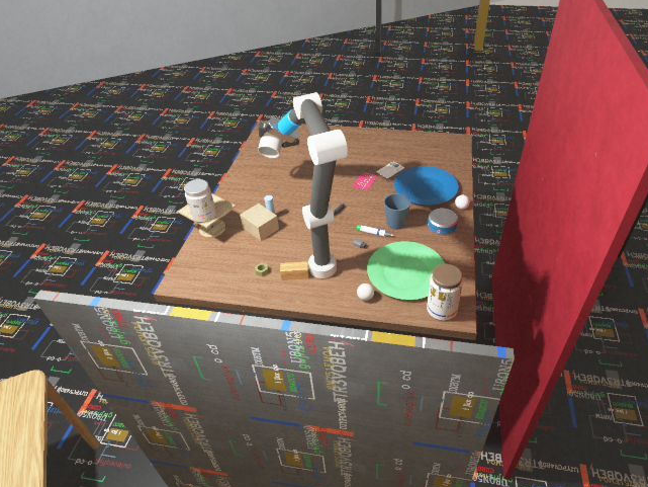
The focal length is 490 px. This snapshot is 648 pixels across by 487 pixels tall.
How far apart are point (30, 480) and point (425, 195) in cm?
130.2

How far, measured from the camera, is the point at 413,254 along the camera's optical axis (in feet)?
4.367

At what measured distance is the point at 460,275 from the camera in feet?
3.617

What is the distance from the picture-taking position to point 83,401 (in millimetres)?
1946

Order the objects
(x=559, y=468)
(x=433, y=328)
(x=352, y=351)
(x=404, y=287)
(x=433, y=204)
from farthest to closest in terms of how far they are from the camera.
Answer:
(x=559, y=468)
(x=433, y=204)
(x=404, y=287)
(x=433, y=328)
(x=352, y=351)

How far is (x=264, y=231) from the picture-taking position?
1410mm

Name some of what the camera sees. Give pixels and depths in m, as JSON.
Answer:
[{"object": "can", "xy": [443, 221], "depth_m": 1.379}, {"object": "box", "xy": [259, 222], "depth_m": 1.399}, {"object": "card", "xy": [365, 180], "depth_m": 1.597}, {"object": "jar", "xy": [444, 292], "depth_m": 1.098}]

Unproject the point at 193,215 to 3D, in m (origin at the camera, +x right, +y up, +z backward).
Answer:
(-0.355, 0.078, -1.353)

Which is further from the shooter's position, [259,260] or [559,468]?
[559,468]

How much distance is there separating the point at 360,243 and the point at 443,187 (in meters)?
0.375

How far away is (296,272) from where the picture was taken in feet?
4.215

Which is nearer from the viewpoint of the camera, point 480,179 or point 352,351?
point 352,351

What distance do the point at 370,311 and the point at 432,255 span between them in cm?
24.8

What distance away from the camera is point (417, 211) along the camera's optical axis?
1.472 metres

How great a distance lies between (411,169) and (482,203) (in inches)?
46.92

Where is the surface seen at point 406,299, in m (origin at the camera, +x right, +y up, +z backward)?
(0.207, -0.138, -1.210)

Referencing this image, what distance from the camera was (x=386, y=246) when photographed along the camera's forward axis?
1.350 meters

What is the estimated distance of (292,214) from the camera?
1498mm
